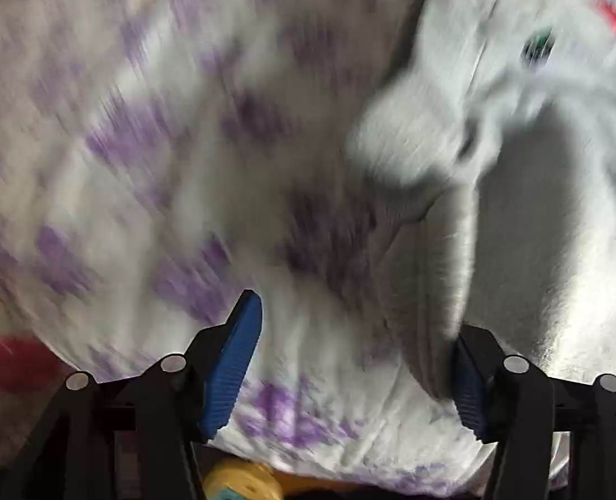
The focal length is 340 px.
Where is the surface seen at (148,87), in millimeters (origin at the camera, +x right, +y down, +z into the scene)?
(-123, -117, 218)

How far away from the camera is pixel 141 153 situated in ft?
0.646

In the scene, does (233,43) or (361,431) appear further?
(233,43)

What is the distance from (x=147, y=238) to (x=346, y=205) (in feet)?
0.374

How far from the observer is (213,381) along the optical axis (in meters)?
0.076

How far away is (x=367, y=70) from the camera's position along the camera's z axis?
22.7 cm

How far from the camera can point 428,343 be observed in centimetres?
9.6

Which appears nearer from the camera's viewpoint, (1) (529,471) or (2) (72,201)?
(1) (529,471)

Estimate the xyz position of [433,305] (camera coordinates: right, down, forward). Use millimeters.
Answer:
(37, 17, 97)

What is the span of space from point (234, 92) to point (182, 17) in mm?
133

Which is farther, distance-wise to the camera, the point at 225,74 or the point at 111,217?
the point at 225,74

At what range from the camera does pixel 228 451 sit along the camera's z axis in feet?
0.571

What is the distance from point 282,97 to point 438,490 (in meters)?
0.278

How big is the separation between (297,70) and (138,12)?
0.204 m

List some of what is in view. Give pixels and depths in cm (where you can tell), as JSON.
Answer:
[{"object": "grey pants", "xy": [558, 193]}, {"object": "purple-flowered white bedspread", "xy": [110, 158], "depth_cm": 19.6}]

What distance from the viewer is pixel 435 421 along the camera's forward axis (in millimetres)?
153

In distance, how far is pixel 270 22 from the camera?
247mm

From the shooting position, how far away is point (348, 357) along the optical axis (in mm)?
161
